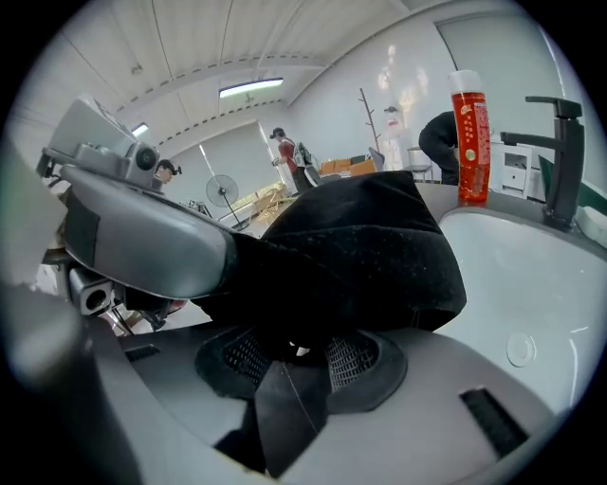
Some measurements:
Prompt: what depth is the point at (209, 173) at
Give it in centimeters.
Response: 322.1 cm

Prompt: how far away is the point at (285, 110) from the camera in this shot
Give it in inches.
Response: 136.1 in

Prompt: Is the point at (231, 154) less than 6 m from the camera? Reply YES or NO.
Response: YES

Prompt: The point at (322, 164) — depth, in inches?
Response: 144.9 in

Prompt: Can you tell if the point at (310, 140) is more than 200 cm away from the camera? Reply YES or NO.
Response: YES

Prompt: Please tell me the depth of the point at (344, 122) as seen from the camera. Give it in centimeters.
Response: 251.0 cm

